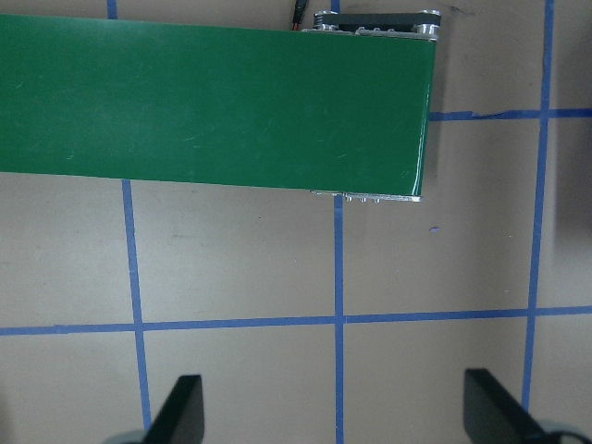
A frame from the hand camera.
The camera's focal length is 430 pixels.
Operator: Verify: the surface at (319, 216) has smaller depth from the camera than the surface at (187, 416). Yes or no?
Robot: No
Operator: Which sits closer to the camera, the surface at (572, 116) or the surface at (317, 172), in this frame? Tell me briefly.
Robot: Looks like the surface at (317, 172).
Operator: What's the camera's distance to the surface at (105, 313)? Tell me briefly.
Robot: I'd estimate 51.7 cm.
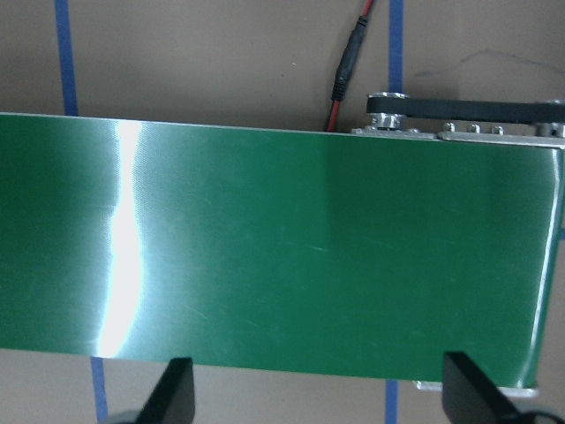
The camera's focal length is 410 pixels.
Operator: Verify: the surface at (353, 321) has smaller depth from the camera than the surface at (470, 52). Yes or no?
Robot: Yes
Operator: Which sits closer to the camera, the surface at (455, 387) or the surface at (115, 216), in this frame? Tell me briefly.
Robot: Looks like the surface at (455, 387).
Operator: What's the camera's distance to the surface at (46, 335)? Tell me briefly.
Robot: I'd estimate 26.0 cm.
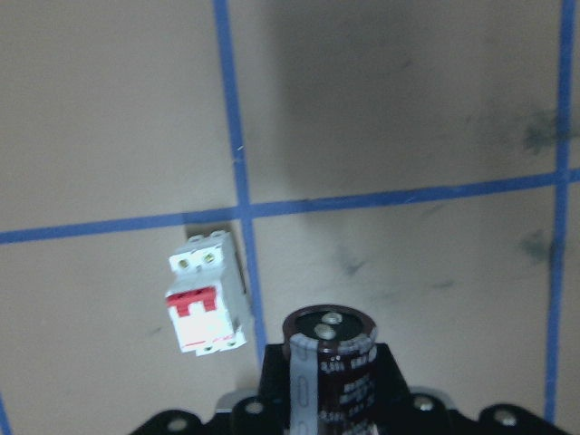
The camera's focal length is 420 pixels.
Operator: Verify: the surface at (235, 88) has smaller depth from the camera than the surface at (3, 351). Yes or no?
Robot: Yes
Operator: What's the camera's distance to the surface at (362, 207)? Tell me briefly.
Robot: I'd estimate 31.8 cm.
